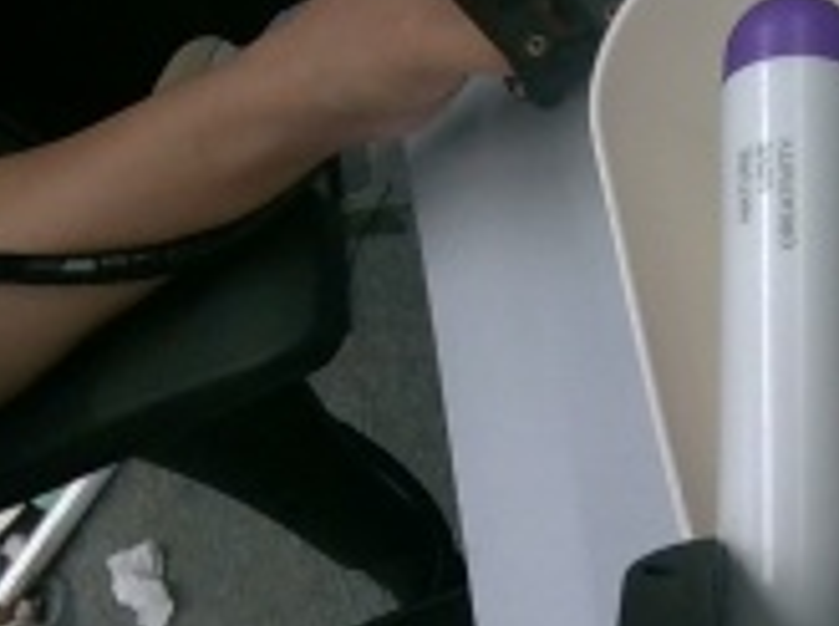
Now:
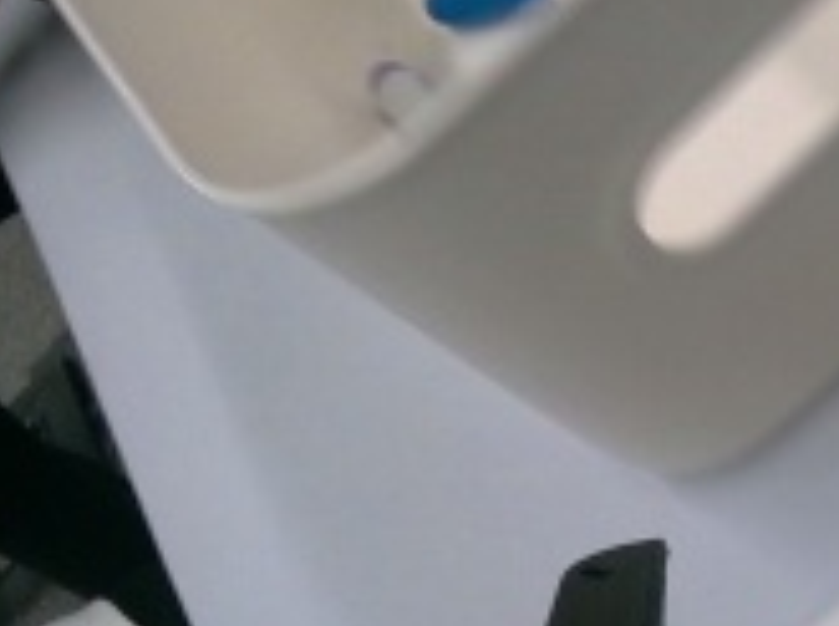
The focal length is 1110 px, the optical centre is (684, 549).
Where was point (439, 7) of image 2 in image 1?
out of view
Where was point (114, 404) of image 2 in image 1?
[483, 615]
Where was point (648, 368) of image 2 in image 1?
out of view
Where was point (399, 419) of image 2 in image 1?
out of view
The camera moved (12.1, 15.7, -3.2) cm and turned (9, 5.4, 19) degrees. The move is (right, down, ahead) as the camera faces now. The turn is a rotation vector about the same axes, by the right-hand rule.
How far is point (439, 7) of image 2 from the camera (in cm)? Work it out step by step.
Match in image 1: out of view, so can't triangulate
Depth ≈ 34.6 cm
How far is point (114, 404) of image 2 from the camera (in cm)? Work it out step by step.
Match in image 1: (483, 615)
Lens distortion: small
Without the rotation = (483, 615) rotated by (-9, -5.4, -19) degrees = (431, 877)
Parallax in y = 877 - 404 = 473 px
Pixels from centre = 877 - 549 = 328 px
Depth = (focal length · move down - pixels from centre · move ahead) / parallax = (1110 · 15.7 - 328 · (-3.2)) / 473 = (17427 - (-1049.6)) / 473 = 18476.6 / 473 = 39.1 cm
